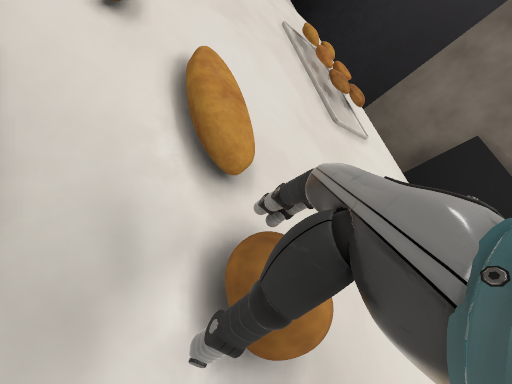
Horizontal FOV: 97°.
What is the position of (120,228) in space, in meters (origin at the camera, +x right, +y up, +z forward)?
(-0.124, -0.034, 0.207)

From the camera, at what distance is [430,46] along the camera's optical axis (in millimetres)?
1917

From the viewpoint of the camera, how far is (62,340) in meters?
0.152

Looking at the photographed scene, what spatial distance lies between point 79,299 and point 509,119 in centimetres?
212.7

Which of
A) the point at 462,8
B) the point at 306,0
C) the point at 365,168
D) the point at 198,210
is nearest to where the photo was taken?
the point at 198,210

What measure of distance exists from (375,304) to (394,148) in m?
2.101

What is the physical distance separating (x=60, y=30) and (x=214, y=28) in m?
0.378

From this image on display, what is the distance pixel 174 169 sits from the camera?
0.908ft

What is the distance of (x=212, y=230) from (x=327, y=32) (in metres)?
3.212

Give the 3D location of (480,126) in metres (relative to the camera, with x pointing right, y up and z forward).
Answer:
(1.457, 0.425, 1.463)

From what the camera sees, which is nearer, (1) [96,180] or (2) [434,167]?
(1) [96,180]

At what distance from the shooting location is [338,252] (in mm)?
78

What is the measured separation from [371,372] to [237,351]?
1.102ft

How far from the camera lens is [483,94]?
1464 mm

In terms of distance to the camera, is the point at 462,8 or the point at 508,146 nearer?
the point at 508,146

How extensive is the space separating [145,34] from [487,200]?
1.870 meters

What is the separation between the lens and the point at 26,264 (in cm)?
15.8

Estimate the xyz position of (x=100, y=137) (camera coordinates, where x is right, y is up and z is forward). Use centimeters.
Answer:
(-16.3, 5.7, 23.6)

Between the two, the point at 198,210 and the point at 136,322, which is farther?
the point at 198,210

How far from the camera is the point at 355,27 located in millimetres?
2420

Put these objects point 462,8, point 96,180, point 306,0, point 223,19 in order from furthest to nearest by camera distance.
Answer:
point 306,0
point 462,8
point 223,19
point 96,180

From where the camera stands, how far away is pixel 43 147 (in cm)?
19.9

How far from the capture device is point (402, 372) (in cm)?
37.5
